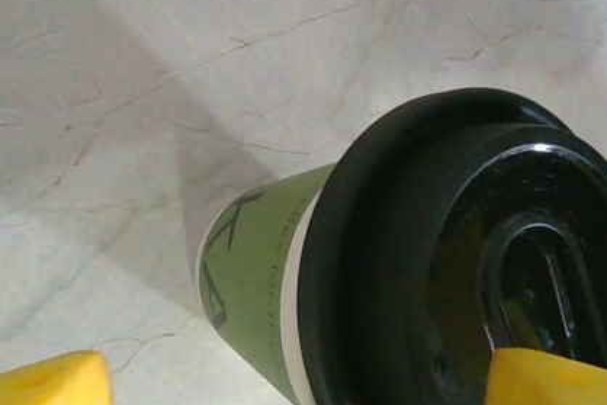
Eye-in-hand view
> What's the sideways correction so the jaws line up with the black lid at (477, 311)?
right: 0.035 metres
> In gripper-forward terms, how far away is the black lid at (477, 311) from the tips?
0.020 metres
